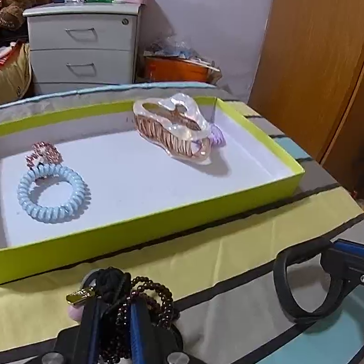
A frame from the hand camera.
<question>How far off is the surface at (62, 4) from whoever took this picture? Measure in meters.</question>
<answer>About 0.869 m</answer>
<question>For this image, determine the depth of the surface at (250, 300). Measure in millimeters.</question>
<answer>About 176 mm</answer>
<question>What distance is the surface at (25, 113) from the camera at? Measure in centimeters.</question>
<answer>About 29.9 cm</answer>
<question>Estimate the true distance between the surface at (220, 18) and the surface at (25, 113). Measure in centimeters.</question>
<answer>About 128.4 cm</answer>
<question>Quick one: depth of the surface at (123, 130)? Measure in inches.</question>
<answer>About 11.6 in</answer>
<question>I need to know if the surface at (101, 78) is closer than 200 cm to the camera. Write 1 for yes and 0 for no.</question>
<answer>1</answer>
